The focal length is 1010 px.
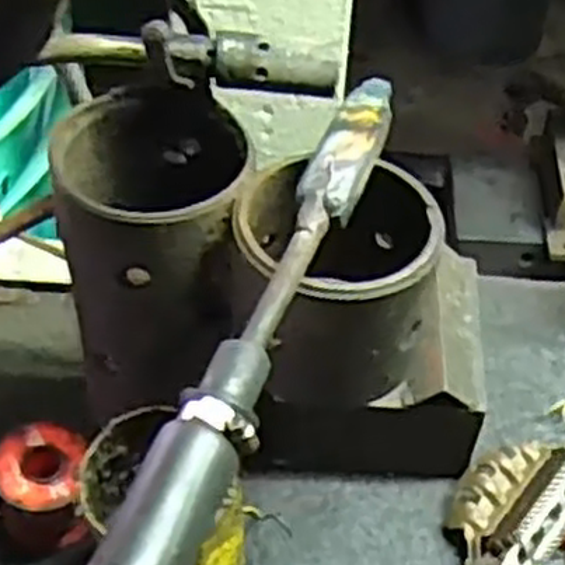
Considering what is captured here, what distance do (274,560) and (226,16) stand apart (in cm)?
38.0

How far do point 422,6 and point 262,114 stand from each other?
5.484ft

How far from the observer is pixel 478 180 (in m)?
0.995

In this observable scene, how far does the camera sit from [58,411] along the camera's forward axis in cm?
63.7

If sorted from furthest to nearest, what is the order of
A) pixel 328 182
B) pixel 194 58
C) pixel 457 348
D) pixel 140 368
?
pixel 457 348
pixel 140 368
pixel 194 58
pixel 328 182

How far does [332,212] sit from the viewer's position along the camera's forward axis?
41.1 cm

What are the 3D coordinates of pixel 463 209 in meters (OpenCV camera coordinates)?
(0.177, -0.071, 0.985)

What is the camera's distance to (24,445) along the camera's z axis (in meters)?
0.549

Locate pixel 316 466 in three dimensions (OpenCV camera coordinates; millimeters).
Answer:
(20, 110, 597)

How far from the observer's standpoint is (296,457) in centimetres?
59.6

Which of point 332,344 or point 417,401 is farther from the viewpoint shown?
point 417,401

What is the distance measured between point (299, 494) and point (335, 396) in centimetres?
16.3

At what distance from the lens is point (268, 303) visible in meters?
0.386

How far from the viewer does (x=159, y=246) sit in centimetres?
43.3

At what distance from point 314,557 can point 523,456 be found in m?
0.140

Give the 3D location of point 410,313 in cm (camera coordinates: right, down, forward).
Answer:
(5.4, 1.3, 42.6)

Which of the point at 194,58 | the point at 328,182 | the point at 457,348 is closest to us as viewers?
the point at 328,182

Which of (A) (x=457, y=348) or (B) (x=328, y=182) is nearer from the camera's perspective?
(B) (x=328, y=182)

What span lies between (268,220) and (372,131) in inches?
2.44

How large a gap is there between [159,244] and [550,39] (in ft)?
7.727

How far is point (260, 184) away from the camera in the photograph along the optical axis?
1.457ft

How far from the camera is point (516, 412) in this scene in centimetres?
63.9

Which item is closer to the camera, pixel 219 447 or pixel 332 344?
pixel 219 447
